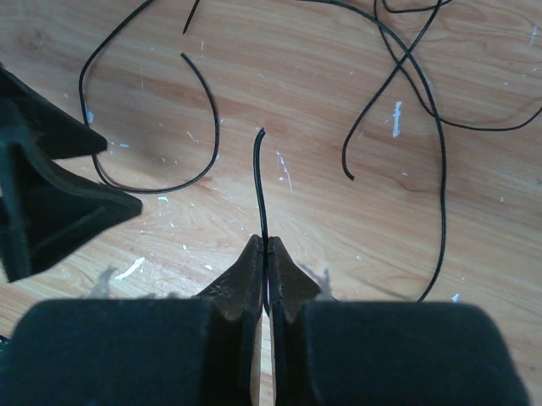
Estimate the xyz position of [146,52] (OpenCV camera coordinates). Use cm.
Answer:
(-10.1, -12.3, 26.9)

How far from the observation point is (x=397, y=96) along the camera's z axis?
9.47 inches

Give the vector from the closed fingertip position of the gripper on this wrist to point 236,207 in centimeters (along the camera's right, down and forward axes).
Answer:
(-1.9, -1.4, 11.7)

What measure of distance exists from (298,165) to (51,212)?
0.540 feet

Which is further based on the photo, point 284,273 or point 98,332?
point 284,273

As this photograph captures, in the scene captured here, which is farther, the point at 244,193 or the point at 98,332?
the point at 244,193

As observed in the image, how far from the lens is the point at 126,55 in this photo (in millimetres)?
272

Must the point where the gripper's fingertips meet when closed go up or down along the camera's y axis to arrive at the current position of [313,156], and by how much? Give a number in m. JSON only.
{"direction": "up", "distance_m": 0.054}

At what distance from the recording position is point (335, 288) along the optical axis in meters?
0.257

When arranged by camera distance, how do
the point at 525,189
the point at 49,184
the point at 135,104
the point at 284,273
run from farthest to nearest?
1. the point at 135,104
2. the point at 525,189
3. the point at 49,184
4. the point at 284,273

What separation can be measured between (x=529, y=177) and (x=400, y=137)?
0.306 ft

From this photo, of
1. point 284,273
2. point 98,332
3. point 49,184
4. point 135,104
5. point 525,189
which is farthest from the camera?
point 135,104

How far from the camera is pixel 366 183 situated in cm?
24.8

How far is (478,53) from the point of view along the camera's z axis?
0.230m

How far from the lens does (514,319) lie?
238 millimetres

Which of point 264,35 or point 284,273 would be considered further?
point 264,35

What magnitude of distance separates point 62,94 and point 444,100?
311 millimetres

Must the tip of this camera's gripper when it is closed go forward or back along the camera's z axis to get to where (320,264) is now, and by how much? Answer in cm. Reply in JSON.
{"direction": "forward", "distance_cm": 10.9}

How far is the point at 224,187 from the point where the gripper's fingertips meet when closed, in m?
0.125

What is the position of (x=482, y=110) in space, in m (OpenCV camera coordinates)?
(0.152, -0.064, 0.232)

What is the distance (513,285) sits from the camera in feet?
0.776

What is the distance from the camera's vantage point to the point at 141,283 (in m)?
0.285

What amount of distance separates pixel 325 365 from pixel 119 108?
0.293 metres

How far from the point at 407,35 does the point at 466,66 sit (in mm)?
47

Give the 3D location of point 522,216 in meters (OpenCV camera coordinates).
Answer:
(0.181, 0.012, 0.233)

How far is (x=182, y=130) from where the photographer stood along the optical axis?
0.269 metres

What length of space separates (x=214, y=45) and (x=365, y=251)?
20.0 cm
